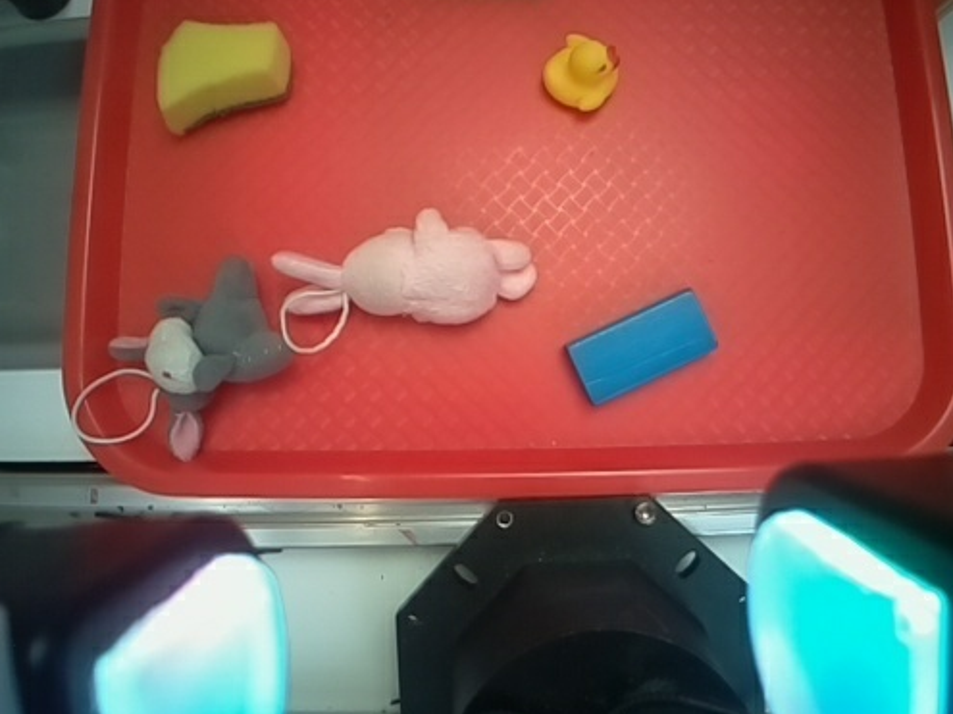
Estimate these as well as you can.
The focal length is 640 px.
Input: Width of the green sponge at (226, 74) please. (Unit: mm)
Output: 40 millimetres.
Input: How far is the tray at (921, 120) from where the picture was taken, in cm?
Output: 29.4 centimetres.
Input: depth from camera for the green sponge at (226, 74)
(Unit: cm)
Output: 27.3 centimetres.
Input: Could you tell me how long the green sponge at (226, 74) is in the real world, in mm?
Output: 59 millimetres.
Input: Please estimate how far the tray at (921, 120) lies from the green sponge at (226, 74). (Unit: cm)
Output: 32.2 centimetres.
